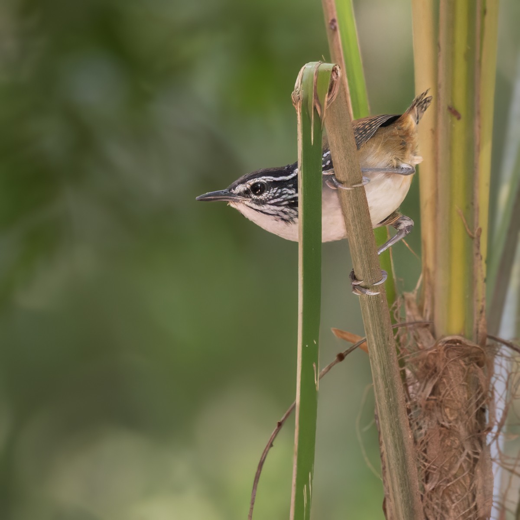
Input: How far off is the small wren at (377, 180) from whoever took this picture?
A. 31.7 inches
B. 67.0 inches
C. 15.0 inches
Output: C.
Input: the depth at the spot at (474, 303)?
A. 3.6 inches
B. 15.3 inches
C. 31.7 inches
D. 7.4 inches
Output: B.
Input: Quick one: depth of the spot at (444, 333)?
A. 15.5 inches
B. 8.5 inches
Output: A.
